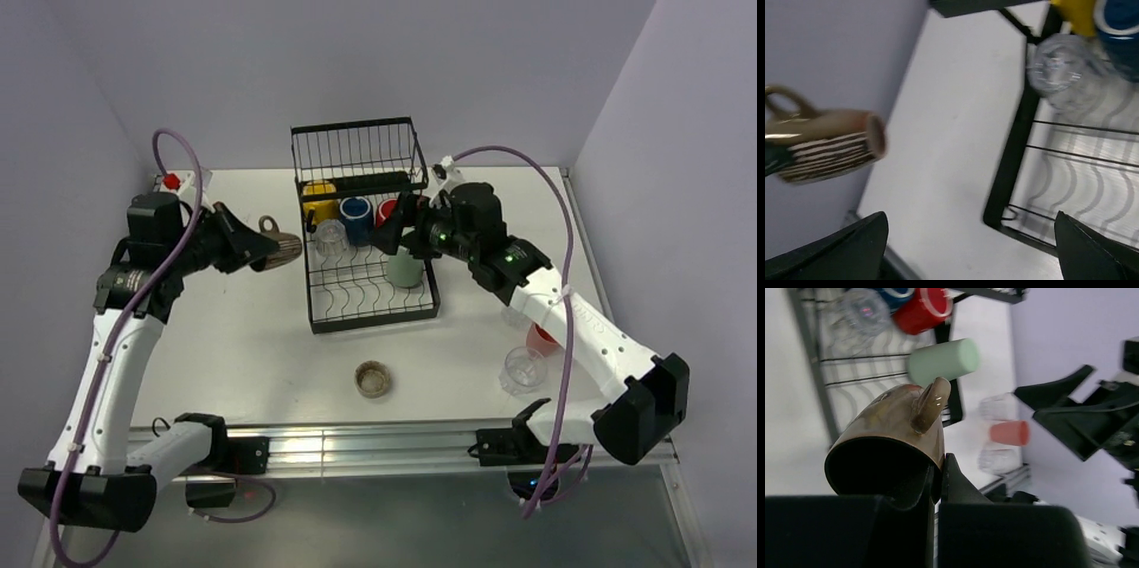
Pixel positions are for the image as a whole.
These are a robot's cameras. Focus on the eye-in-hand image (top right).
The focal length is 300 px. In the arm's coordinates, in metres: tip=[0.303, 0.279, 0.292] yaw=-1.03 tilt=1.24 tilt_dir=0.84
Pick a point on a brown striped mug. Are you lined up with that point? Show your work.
Brown striped mug: pixel (830, 144)
Going straight down, the gripper lands at: (1130, 240)
Offset right in the image ≈ -0.146 m
Offset up in the image ≈ 0.071 m
Image right, in the arm's axes = (cos(yaw), sin(yaw)) = (cos(-1.03), sin(-1.03)) = (0.515, -0.857)
Image up, in the arm's axes = (-sin(yaw), cos(yaw)) = (0.857, 0.515)
Move = offset right × image right + offset up × image up = -0.146 × (0.515, -0.857) + 0.071 × (0.857, 0.515) = (-0.014, 0.162) m
New position = tip + move = (0.303, 0.279) + (-0.014, 0.162) = (0.289, 0.441) m
Length of the move = √((-0.014)² + 0.162²) = 0.163 m
Lined up (within 0.02 m)? 0.163 ≥ 0.02, so no
